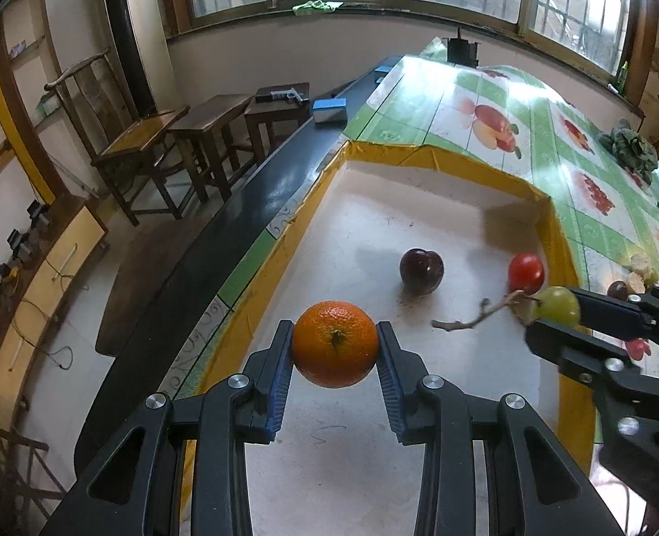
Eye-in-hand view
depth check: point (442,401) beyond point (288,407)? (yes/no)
no

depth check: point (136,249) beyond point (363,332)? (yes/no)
yes

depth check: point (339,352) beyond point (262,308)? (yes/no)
no

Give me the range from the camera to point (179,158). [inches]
57.9 inches

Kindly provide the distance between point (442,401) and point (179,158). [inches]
72.9 inches

